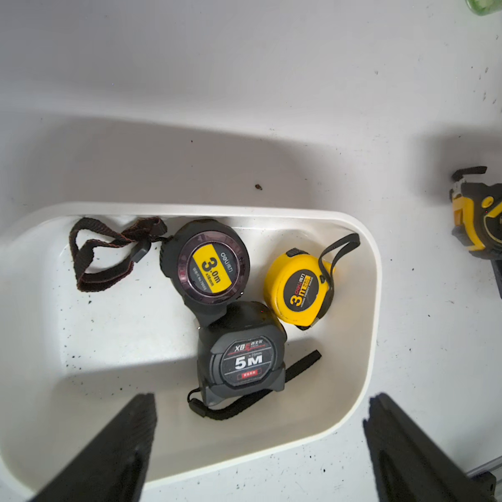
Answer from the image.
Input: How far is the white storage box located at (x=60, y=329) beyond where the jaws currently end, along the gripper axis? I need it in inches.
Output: about 3.6 inches
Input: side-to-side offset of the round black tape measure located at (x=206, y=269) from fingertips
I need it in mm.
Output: left 38 millimetres
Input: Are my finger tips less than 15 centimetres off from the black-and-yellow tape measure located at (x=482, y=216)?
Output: no
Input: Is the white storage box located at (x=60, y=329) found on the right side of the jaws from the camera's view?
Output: no
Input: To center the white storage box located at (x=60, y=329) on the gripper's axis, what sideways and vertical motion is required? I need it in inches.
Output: left 5.7 inches, then down 2.1 inches
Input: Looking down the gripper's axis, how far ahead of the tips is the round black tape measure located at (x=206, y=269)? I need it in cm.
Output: about 10.5 centimetres
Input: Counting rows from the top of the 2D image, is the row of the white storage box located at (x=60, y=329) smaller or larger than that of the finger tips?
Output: smaller
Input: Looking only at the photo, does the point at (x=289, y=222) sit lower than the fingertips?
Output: no
